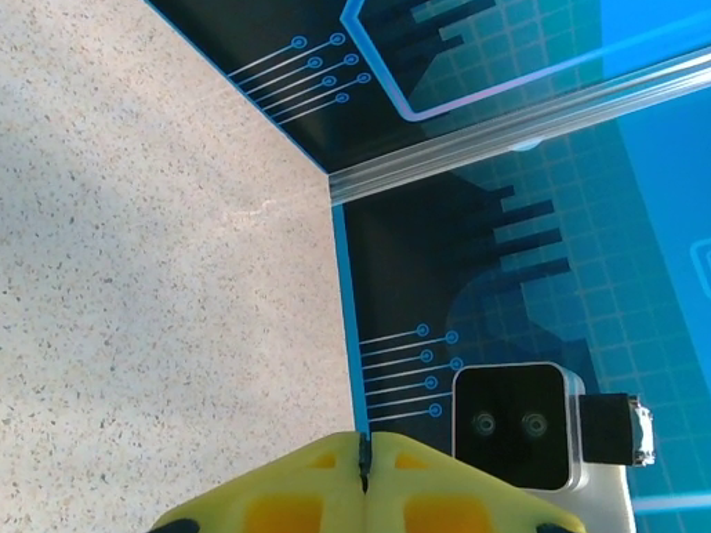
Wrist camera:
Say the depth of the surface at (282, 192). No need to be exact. 662 mm
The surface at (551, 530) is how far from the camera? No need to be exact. 60 mm
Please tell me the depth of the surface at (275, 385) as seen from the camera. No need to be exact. 536 mm
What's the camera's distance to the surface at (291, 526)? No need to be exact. 71 mm
